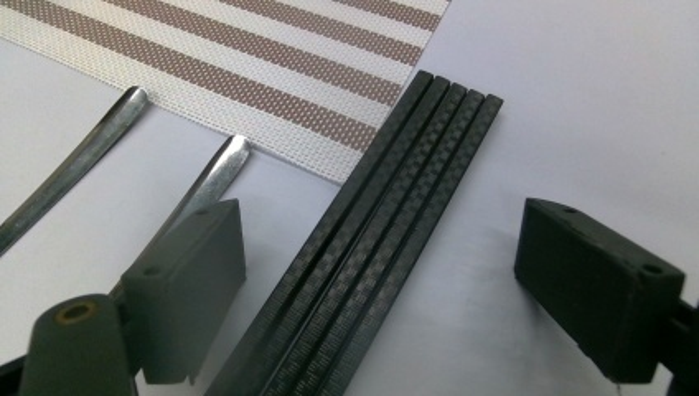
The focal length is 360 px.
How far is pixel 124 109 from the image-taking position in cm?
12.5

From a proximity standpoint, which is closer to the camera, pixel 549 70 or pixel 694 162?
pixel 694 162

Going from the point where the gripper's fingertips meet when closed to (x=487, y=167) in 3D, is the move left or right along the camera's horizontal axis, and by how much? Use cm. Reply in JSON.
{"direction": "right", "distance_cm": 3.7}

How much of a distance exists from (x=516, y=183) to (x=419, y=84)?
0.048 metres

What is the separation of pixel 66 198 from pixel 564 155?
6.41 inches

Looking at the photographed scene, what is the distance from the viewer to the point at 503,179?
11.5cm

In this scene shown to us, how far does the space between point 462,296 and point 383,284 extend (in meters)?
0.022

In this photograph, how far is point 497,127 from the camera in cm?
12.5

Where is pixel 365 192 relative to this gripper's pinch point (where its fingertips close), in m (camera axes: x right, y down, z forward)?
(-0.004, -0.008, -0.004)

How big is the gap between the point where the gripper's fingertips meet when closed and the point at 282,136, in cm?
4.3

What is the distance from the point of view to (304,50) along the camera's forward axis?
14.4 centimetres

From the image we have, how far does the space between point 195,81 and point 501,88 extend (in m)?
0.116

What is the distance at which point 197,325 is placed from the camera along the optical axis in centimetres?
6.4

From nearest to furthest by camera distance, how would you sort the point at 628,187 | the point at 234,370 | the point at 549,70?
the point at 234,370
the point at 628,187
the point at 549,70

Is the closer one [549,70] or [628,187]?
[628,187]

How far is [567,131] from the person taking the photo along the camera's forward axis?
12.4cm

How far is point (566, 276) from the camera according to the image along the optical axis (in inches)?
2.89

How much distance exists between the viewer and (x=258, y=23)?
15.2 centimetres

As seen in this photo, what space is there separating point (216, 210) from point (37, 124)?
9.9 centimetres

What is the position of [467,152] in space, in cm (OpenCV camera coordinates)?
(3.8, -1.4, 11.5)

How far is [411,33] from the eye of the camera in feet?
0.488

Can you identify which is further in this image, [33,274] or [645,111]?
[645,111]

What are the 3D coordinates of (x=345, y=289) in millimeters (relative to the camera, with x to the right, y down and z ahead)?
(-1, 25, 95)

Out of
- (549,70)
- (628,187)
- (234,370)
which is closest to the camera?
(234,370)

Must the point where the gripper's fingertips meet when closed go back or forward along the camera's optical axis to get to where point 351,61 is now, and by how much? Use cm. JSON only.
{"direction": "forward", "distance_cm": 2.8}

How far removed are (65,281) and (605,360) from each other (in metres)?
0.132

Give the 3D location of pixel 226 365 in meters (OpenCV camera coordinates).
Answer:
(-0.030, 0.041, 0.087)
